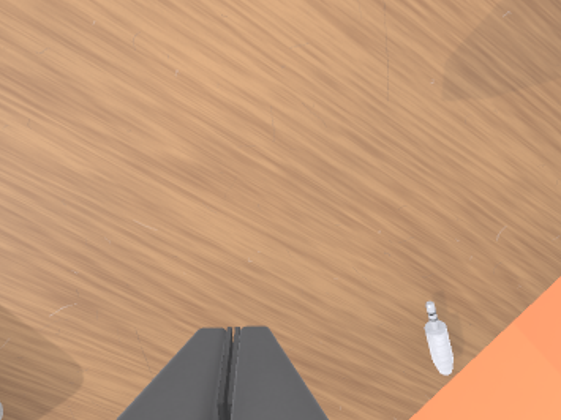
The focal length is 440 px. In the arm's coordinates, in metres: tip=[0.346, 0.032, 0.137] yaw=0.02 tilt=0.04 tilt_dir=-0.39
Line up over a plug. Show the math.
Plug: at (438, 341)
Where the gripper would land: (241, 196)
Gap right in the picture ≈ 0.080 m
Gap up in the picture ≈ -0.070 m
Picture right, in the arm's axes = (cos(yaw), sin(yaw)) = (cos(0.02), sin(0.02)) = (1.000, 0.020)
Picture up, in the arm's axes = (-sin(yaw), cos(yaw)) = (-0.020, 1.000)
Move = gap right × picture right + gap up × picture up = 0.080 × (1.000, 0.020) + (-0.070) × (-0.020, 1.000) = (0.081, -0.068) m
New position = tip + move = (0.346, 0.032) + (0.081, -0.068) = (0.427, -0.036) m
Distance to move = √(0.081² + (-0.068)²) = 0.106 m
Already lined up (within 0.02 m)? 0.106 ≥ 0.02, so no
